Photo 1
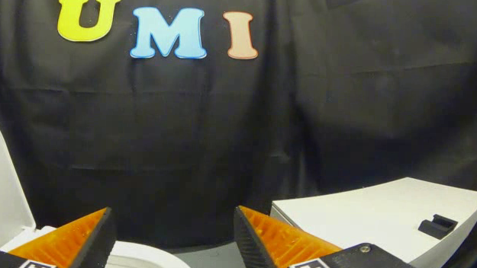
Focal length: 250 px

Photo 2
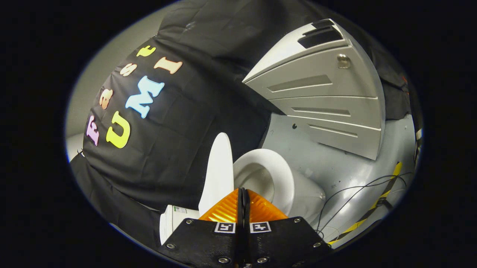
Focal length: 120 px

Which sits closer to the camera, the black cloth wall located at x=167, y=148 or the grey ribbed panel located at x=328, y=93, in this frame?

grey ribbed panel

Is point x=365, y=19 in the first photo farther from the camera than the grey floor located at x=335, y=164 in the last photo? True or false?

True

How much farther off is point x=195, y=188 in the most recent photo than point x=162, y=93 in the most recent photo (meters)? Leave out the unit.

0.141

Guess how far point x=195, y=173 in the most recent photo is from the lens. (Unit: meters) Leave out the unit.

0.957

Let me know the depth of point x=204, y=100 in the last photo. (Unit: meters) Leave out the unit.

0.961

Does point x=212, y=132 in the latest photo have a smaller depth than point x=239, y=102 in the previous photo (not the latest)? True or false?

True

